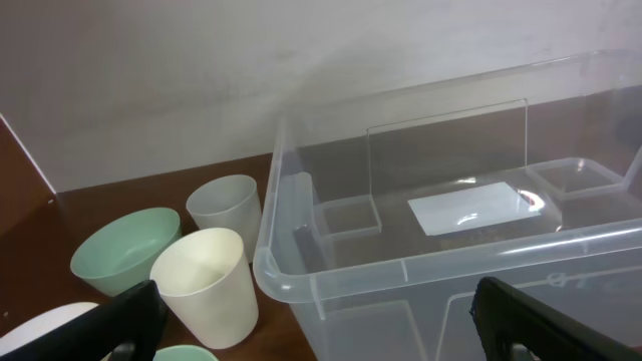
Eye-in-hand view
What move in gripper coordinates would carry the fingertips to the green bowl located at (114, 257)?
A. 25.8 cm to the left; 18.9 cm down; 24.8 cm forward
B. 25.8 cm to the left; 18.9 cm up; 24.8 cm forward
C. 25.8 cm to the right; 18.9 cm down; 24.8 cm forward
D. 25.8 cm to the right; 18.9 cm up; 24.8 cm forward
A
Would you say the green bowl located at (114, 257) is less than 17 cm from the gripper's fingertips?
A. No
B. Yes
A
